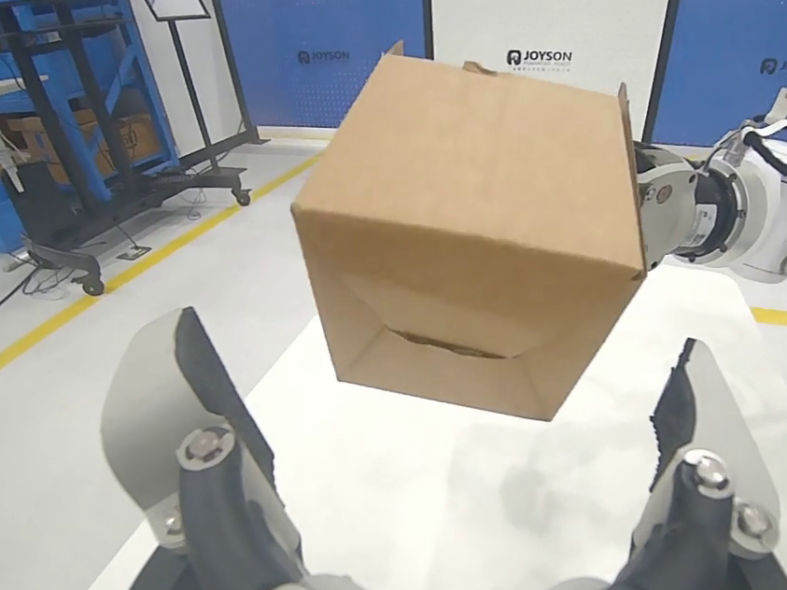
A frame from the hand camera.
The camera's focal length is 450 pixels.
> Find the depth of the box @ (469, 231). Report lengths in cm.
9.4 cm.
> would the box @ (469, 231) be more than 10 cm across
No.
